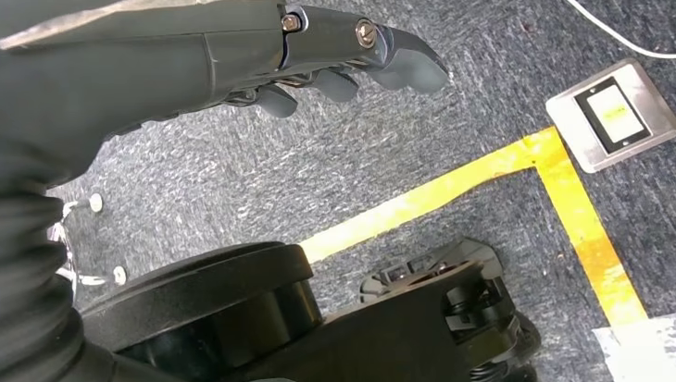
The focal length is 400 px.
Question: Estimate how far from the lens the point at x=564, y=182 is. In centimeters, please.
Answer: ~55.5 cm

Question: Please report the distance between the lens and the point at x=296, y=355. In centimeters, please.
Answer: ~14.8 cm

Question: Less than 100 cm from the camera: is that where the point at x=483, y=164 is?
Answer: yes

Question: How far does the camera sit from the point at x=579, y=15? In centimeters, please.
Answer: ~54.6 cm

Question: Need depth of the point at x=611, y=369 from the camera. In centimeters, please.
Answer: ~53.6 cm

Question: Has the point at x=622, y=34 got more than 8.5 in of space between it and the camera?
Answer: yes

